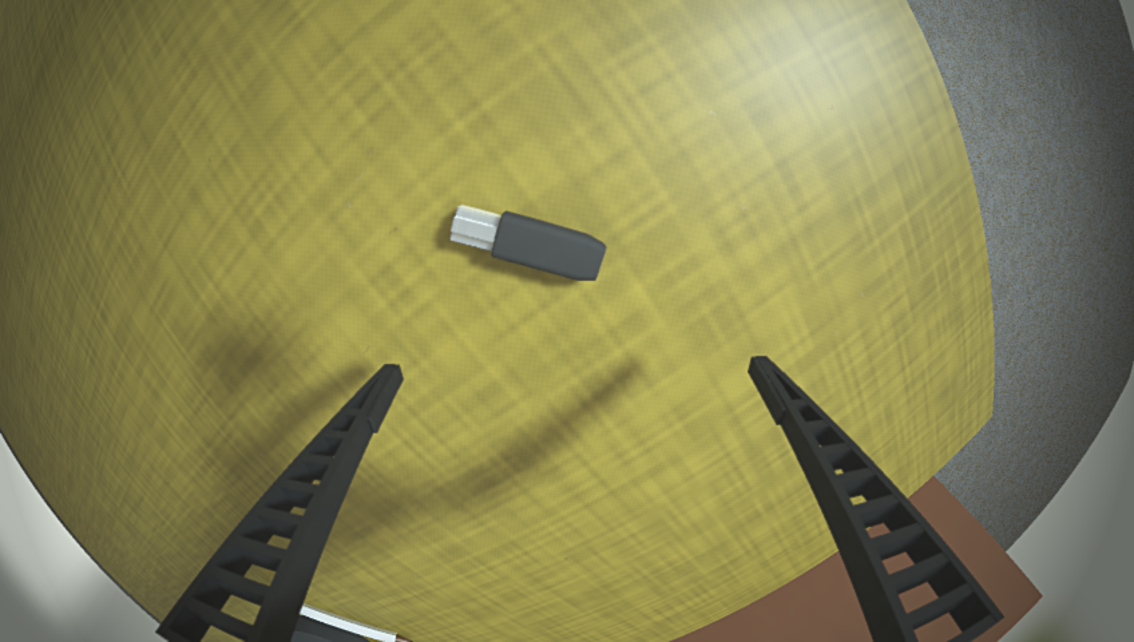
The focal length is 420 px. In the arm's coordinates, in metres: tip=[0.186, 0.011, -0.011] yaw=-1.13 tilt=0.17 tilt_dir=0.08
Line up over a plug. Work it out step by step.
Plug: pixel (530, 242)
Where the gripper would land: (568, 326)
Offset right in the picture ≈ -0.012 m
Offset up in the picture ≈ 0.035 m
Picture right, in the arm's axes = (cos(yaw), sin(yaw)) = (cos(-1.13), sin(-1.13)) = (0.427, -0.904)
Picture up, in the arm's axes = (-sin(yaw), cos(yaw)) = (0.904, 0.427)
Move = offset right * picture right + offset up * picture up = -0.012 * (0.427, -0.904) + 0.035 * (0.904, 0.427) = (0.027, 0.026) m
Target = tip + move = (0.186, 0.011) + (0.027, 0.026) = (0.213, 0.037) m
Distance to move = sqrt(0.027^2 + 0.026^2) = 0.037 m
Lined up before moving (within 0.02 m)? 0.037 >= 0.02, so no
